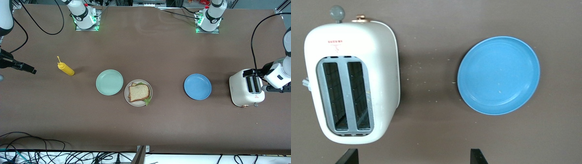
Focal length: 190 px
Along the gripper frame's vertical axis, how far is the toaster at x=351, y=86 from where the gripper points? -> Up 3.8 centimeters
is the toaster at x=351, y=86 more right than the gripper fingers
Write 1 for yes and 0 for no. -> 0
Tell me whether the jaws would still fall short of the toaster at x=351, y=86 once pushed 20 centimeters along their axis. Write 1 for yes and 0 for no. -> 0
